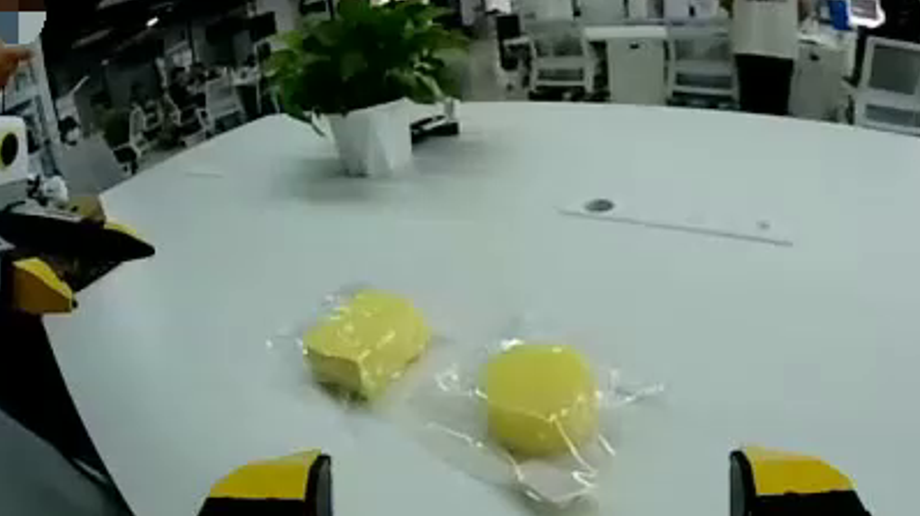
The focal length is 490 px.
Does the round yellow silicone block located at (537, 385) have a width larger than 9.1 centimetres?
No
